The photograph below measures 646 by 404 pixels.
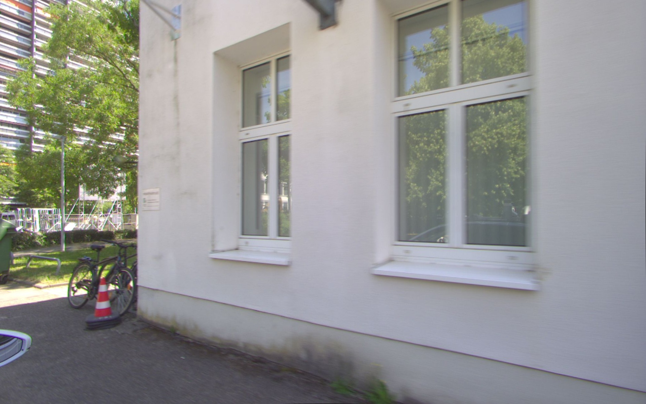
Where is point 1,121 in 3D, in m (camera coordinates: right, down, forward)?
(-67.47, -17.55, 69.26)

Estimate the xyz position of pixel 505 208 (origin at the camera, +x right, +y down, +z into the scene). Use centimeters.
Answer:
(163, 0, 295)

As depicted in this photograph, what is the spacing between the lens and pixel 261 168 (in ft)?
15.1

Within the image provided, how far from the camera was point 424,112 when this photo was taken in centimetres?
294

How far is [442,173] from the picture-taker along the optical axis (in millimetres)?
3319

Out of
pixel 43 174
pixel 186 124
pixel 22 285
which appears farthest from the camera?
pixel 43 174

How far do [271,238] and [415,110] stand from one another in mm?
2503

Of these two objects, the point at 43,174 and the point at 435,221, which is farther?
the point at 43,174

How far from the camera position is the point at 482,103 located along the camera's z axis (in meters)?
2.70

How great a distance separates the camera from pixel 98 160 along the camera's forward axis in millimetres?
18719

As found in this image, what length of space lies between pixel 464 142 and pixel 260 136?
2.31 m

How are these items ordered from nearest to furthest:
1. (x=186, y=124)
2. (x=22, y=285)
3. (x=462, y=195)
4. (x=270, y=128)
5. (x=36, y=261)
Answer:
(x=462, y=195), (x=270, y=128), (x=186, y=124), (x=22, y=285), (x=36, y=261)

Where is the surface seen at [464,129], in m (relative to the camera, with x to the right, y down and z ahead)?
(1.19, -0.64, 2.78)

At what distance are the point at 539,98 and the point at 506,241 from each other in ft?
4.08

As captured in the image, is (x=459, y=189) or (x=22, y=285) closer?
(x=459, y=189)

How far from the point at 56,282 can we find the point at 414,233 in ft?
24.9

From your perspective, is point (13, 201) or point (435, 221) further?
point (13, 201)

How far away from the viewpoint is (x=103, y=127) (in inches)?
645

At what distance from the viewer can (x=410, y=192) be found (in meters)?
3.38

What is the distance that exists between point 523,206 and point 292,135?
7.63ft

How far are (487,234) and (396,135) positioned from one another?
1227 millimetres

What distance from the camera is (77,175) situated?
18.3 metres

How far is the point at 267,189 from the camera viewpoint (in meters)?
4.55
